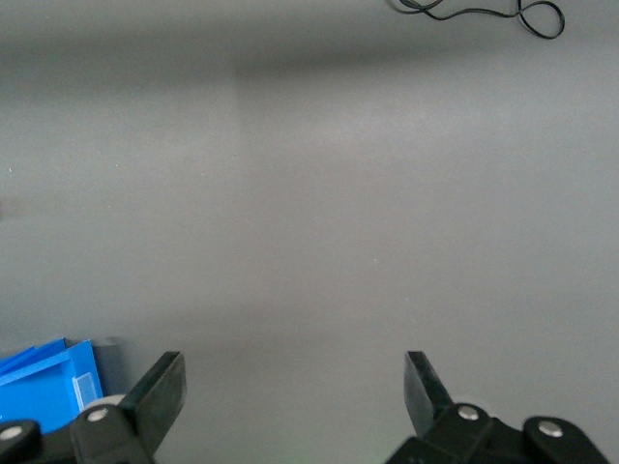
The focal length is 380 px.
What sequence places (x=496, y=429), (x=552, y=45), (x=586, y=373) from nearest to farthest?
(x=496, y=429), (x=552, y=45), (x=586, y=373)

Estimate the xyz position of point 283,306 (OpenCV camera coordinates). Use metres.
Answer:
(-0.048, 0.126, 0.642)

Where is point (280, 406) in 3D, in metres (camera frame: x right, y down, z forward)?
(-0.057, 0.310, 0.667)

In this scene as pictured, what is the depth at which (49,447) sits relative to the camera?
9.9 cm

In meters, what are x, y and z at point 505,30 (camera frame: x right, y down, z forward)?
(0.302, -0.317, 0.579)

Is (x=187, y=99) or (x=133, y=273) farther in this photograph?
(x=133, y=273)

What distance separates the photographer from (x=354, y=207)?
2.025 feet

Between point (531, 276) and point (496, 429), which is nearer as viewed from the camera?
point (496, 429)

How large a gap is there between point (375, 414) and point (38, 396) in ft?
1.967

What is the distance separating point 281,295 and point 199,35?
44.0cm

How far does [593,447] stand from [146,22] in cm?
70.6

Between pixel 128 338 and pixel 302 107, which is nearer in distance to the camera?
pixel 302 107

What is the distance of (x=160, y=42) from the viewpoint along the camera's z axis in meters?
0.587

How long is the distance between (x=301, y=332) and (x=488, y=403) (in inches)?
14.16

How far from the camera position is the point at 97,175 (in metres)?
0.616

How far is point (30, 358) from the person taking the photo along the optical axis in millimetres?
579

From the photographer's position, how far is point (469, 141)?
601mm

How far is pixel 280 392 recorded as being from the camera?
663 millimetres

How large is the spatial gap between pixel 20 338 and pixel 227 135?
0.515 m

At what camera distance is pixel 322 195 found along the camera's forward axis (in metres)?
0.615

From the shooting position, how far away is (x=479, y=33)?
1.901 feet

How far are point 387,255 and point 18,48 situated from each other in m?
0.679

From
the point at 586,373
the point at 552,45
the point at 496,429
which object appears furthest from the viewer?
the point at 586,373
